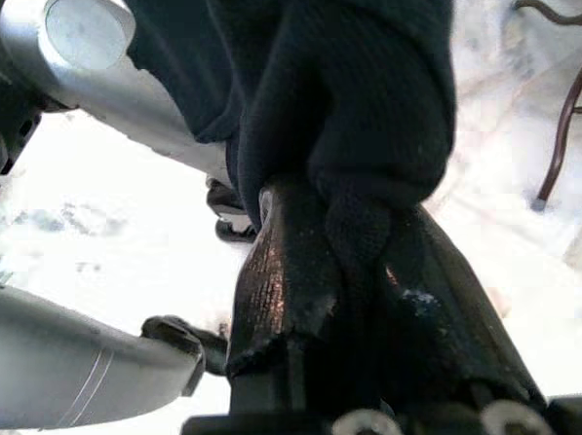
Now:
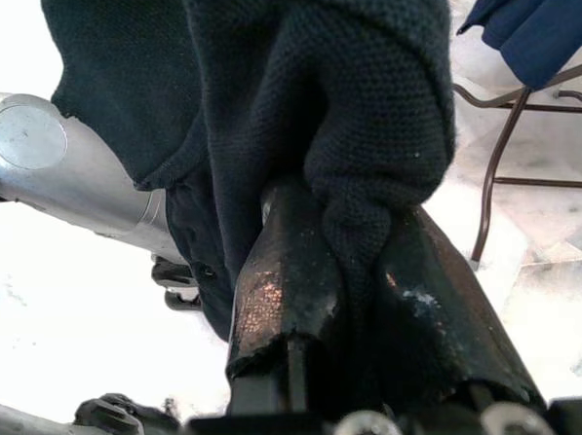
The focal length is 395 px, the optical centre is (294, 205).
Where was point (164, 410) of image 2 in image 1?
[218, 333]
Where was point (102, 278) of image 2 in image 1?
[156, 208]
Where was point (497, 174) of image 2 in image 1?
[578, 104]
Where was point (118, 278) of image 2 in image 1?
[170, 208]
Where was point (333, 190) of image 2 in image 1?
on the gripper
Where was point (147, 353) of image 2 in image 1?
[201, 280]
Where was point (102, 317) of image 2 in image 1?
[157, 245]
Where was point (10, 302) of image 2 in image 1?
[72, 228]
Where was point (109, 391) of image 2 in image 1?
[167, 313]
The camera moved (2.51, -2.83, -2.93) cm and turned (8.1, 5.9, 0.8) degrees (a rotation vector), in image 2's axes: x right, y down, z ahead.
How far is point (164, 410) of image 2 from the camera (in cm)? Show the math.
Same point in image 1: (218, 333)
Lens distortion: small
Corrected for the turn = (218, 333) rotated by (-8.1, -5.9, -0.8) degrees = (171, 404)
Shift in x = 171 - 164 = 7 px, too small to triangulate
Depth by eye ≈ 74.7 cm
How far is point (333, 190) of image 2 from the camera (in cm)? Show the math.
Same point in image 1: it moves with the camera, so can't triangulate
Depth by eye ≈ 6.3 cm
